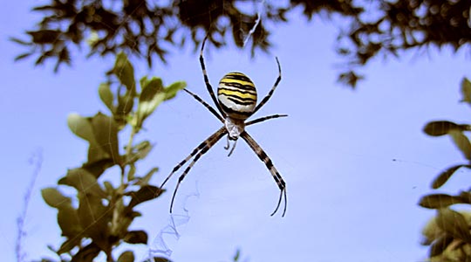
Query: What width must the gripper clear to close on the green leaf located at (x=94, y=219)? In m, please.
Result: Around 0.012 m
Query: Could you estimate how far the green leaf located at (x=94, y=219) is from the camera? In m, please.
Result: Around 0.223 m
